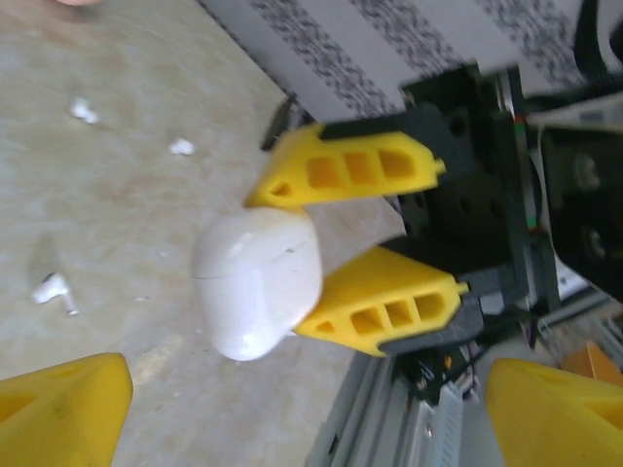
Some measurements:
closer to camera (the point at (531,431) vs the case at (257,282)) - the point at (531,431)
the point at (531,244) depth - 14.0 cm
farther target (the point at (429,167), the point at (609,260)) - the point at (429,167)
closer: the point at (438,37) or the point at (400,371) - the point at (400,371)
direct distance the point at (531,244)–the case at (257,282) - 10.3 cm
